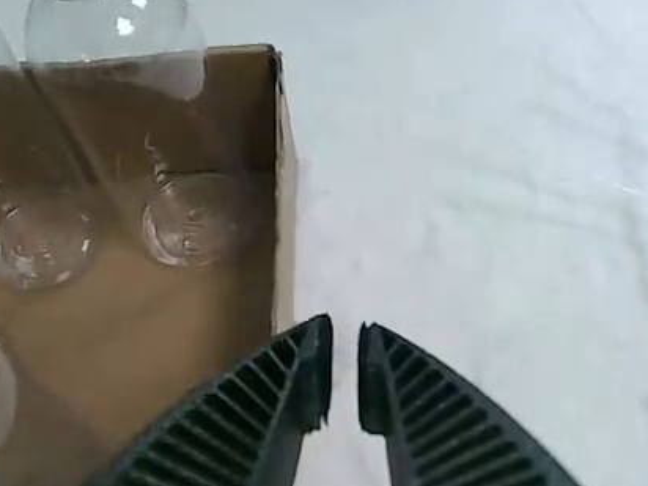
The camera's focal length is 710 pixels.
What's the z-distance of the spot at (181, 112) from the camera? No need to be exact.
The camera is 24 centimetres from the spot at (181, 112).
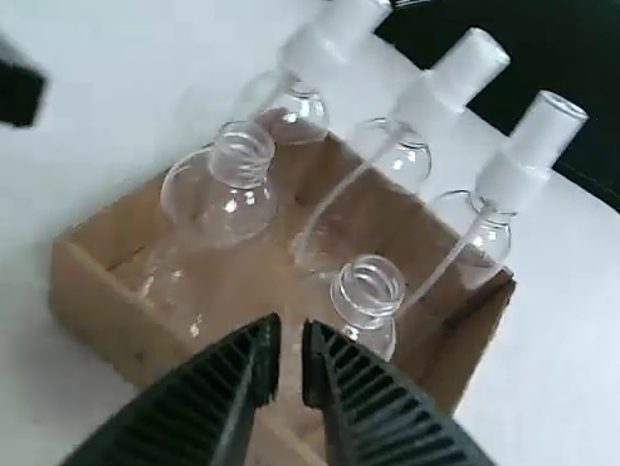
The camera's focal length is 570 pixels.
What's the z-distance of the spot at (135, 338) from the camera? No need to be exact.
The camera is 22 centimetres from the spot at (135, 338).
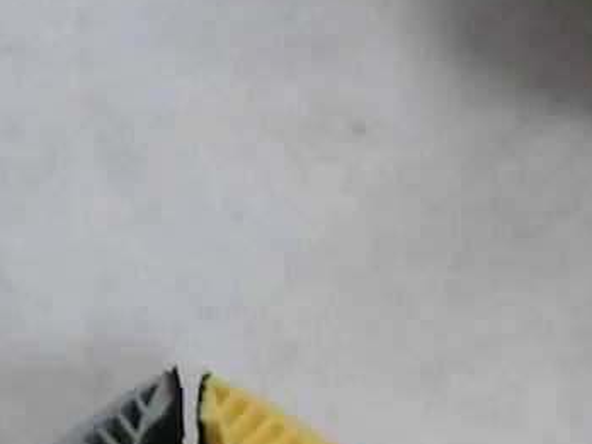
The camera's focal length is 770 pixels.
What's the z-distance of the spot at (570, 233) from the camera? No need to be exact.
The camera is 18 centimetres from the spot at (570, 233).
